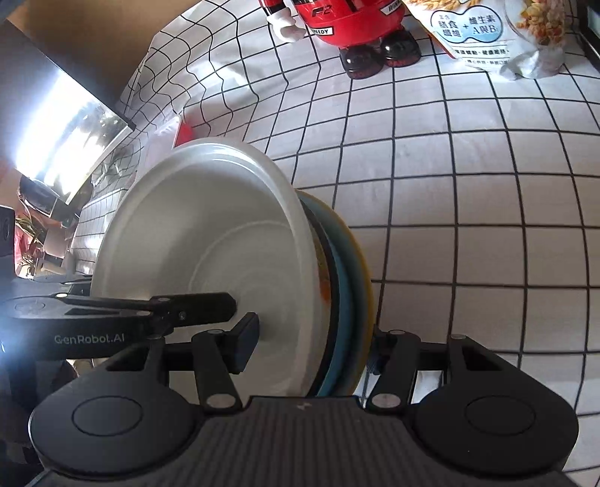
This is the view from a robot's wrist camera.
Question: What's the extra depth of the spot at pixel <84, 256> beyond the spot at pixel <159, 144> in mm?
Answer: About 194 millimetres.

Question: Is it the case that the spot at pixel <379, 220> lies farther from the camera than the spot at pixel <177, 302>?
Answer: Yes.

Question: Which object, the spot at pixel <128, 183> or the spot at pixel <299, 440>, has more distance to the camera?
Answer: The spot at pixel <128, 183>.

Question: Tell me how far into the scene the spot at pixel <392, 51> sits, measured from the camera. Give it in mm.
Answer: About 219 millimetres.

